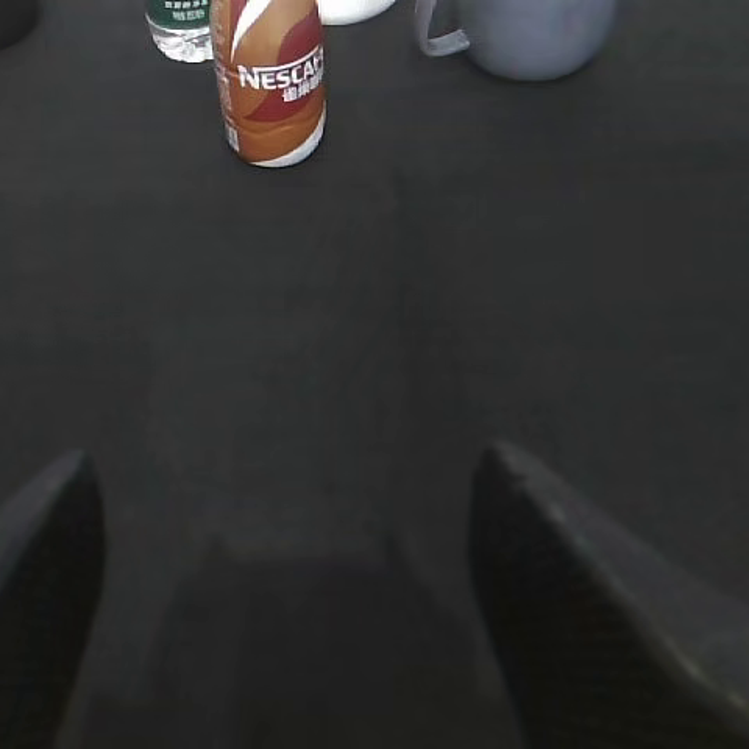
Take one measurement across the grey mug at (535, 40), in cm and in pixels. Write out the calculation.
True size ≈ 9.8 cm
Opposite edges: (417, 40), (604, 40)
Apparent size = 604 − 417 = 187 px
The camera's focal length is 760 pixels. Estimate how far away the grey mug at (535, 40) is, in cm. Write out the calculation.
Distance from the camera = focal length × true size / apparent size = 760 × 9.8 / 187 = 39.8 cm
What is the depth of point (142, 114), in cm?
43.7
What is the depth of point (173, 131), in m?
0.426
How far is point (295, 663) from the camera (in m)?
0.254
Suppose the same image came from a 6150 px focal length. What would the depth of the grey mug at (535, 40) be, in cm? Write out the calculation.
Distance from the camera = focal length × true size / apparent size = 6150 × 9.8 / 187 = 322.3 cm
